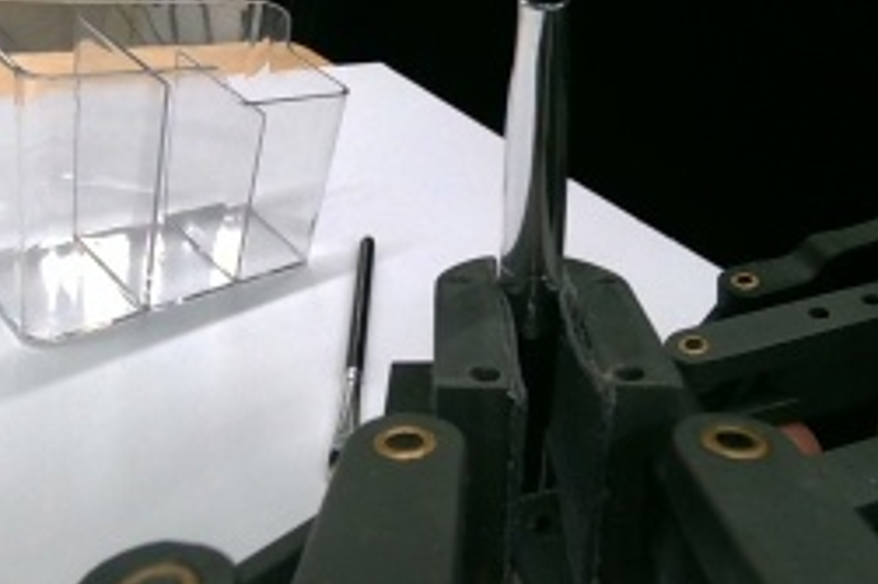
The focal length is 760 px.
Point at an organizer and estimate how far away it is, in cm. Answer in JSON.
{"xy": [145, 110], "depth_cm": 24.1}
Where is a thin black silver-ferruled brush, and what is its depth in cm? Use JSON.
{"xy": [543, 40], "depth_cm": 8.6}
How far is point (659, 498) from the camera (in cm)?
7.8
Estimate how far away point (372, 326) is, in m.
0.328
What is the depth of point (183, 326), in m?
0.294
